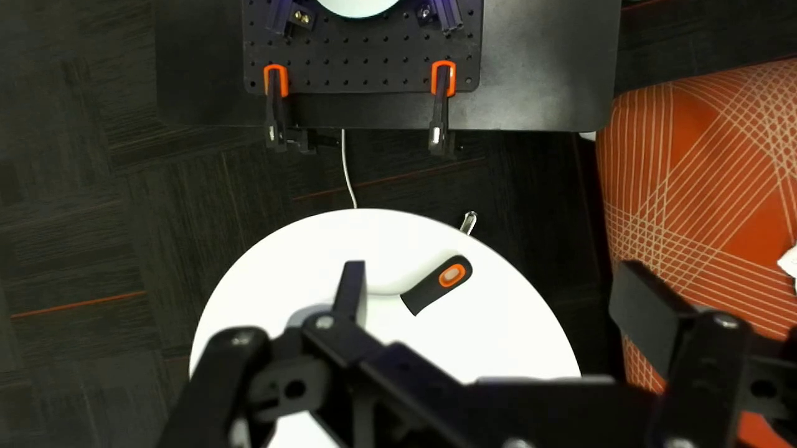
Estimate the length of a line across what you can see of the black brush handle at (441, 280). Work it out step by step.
Real span ≈ 10.4 cm
Opposite edges: (407, 307), (468, 261)
Span in pixels = √((468 − 407)² + (307 − 261)²) = 76 px
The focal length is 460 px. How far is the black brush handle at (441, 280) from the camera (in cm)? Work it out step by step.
Distance from the camera = focal length × real span ÷ span in pixels = 460 × 10.4 ÷ 76 = 62.9 cm
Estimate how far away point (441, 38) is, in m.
0.579
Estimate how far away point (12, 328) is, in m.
1.728
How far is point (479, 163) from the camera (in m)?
1.368
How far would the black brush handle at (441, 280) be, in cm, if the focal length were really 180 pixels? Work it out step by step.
Distance from the camera = focal length × real span ÷ span in pixels = 180 × 10.4 ÷ 76 = 24.6 cm
